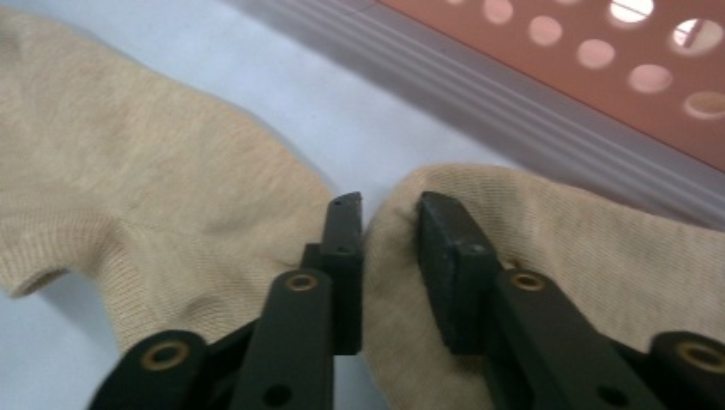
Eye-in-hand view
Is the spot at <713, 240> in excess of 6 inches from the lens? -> No.
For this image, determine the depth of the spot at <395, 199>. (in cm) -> 9.4 centimetres.
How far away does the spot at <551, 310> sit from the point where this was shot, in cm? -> 6.2 centimetres.
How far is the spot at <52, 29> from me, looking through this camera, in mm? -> 136 millimetres.
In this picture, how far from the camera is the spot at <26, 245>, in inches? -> 3.8 inches.
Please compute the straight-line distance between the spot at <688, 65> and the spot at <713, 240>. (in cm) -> 4.2 centimetres.
